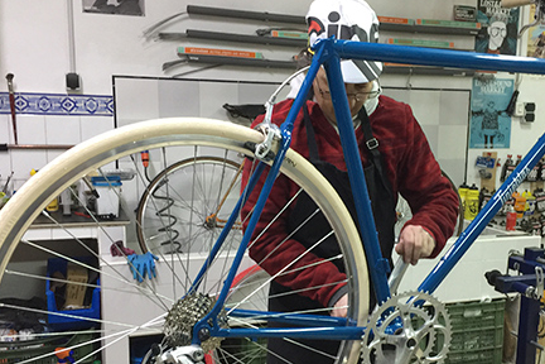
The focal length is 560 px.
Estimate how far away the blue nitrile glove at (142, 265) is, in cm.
226.4
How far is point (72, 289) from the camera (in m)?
2.428
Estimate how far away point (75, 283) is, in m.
2.494
